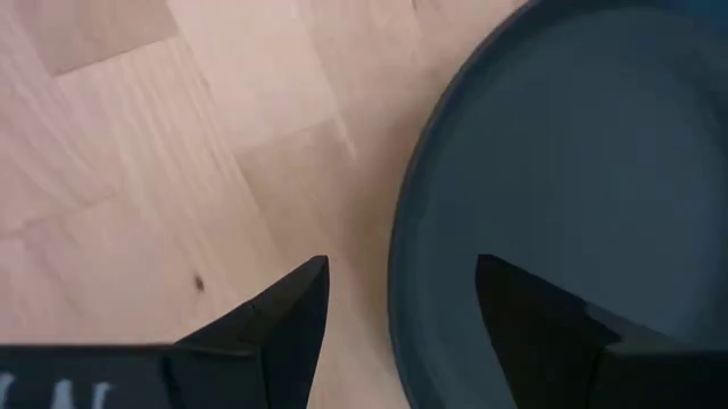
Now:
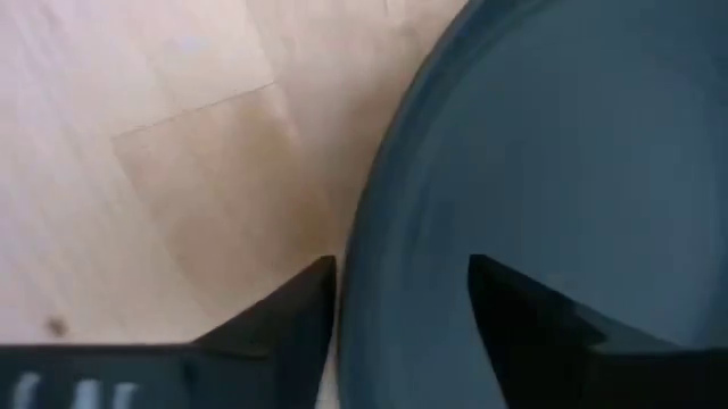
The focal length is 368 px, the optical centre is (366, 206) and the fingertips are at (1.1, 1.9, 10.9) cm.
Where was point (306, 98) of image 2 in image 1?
[361, 122]
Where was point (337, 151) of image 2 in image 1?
[382, 161]
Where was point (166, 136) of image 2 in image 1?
[270, 154]
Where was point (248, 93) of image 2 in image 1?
[321, 124]
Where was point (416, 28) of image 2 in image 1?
[437, 69]
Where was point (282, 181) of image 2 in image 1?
[344, 184]
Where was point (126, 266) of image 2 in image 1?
[243, 244]
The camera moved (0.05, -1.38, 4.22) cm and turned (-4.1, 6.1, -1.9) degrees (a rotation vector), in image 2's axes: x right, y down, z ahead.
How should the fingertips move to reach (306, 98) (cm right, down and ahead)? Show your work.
In image 1: (361, 122)
Lens distortion: small
Corrected for the turn = (361, 122) rotated by (4.1, -6.1, 1.9) degrees = (324, 92)
Parallax in x = 324 - 306 = 18 px
Pixels from centre = 324 - 366 = -42 px
Depth = (focal length * move right - pixels from centre * move ahead) / parallax = (368 * 0.05 - (-42) * 4.22) / 18 = (18.4 - (-177.24)) / 18 = 195.64 / 18 = 10.9 cm
Right of the camera = (x - centre x) * depth / focal length = (306 - 366) * 10.9 / 368 = -1.8 cm
Down from the camera = (y - centre y) * depth / focal length = (98 - 206) * 10.9 / 368 = -3.2 cm
Offset = (right, down, depth) - fingertips = (-1.8, -3.2, 10.9) - (1.1, 1.9, 10.9) = (-2.9, -5.1, 0.0) cm
Would the fingertips close on that exact spot? no
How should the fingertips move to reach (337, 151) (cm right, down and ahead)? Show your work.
In image 1: (382, 161)
Lens distortion: small
Corrected for the turn = (382, 161) rotated by (4.1, -6.1, 1.9) degrees = (345, 134)
Parallax in y = 134 - 151 = -17 px
Pixels from centre = 134 - 206 = -72 px
Depth = (focal length * move down - pixels from centre * move ahead) / parallax = (368 * (-1.38) - (-72) * 4.22) / (-17) = (-507.84 - (-303.84)) / (-17) = -204 / (-17) = 12.0 cm
Right of the camera = (x - centre x) * depth / focal length = (337 - 366) * 12.0 / 368 = -0.9 cm
Down from the camera = (y - centre y) * depth / focal length = (151 - 206) * 12.0 / 368 = -1.8 cm
Offset = (right, down, depth) - fingertips = (-0.9, -1.8, 12.0) - (1.1, 1.9, 10.9) = (-2.0, -3.7, 1.1) cm
Would the fingertips close on that exact spot? no
